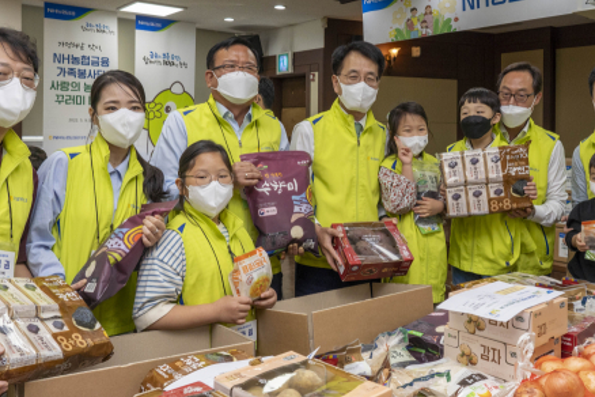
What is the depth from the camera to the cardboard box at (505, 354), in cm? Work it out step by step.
Edge pixels: (443, 336), (560, 349)
True span parallel to the image plane ≈ 32.0 cm
Span in pixels = √((560 - 443)² + (349 - 336)²) = 118 px
Focal length ≈ 580 px
Depth = focal length × true span / span in pixels = 580 × 32.0 / 118 = 157.3 cm
